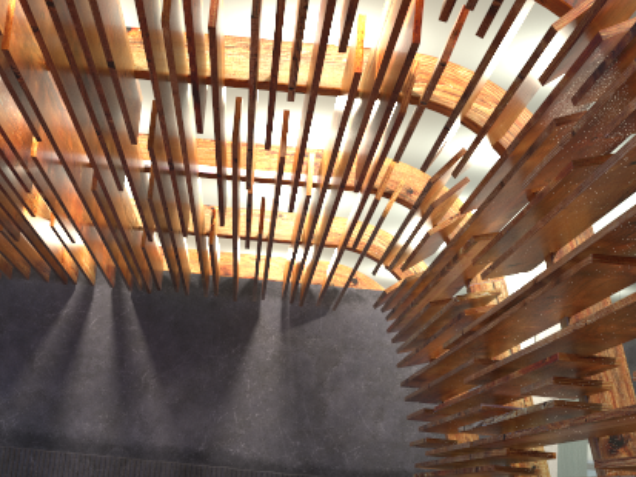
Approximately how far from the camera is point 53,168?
6.47 m

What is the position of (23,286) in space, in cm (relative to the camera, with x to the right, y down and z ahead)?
(-216, 35, 992)

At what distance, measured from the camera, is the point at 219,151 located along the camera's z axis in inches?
219

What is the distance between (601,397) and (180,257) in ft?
12.8

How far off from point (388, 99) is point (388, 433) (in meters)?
5.51

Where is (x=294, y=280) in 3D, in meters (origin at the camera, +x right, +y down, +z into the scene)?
(-0.16, 0.27, 9.03)

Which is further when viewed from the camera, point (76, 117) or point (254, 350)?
point (254, 350)

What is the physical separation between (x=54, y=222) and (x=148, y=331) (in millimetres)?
2447

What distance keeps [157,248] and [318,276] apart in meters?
1.45

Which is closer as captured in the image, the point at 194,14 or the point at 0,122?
the point at 194,14

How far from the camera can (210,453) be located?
386 inches

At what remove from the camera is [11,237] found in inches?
323

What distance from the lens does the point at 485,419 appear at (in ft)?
21.5

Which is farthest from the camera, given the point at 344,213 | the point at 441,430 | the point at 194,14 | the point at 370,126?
the point at 344,213

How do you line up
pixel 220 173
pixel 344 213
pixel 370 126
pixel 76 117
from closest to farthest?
pixel 76 117 → pixel 370 126 → pixel 220 173 → pixel 344 213

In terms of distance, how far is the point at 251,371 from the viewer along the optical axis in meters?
9.91

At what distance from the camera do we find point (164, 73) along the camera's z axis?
16.0 ft

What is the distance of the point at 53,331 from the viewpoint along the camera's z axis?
32.4 ft

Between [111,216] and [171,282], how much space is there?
266 centimetres

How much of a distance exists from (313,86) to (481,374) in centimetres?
187

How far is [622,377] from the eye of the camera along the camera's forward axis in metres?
5.05

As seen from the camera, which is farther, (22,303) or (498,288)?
(22,303)

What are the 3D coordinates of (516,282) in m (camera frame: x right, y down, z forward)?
(1.47, 0.31, 10.29)
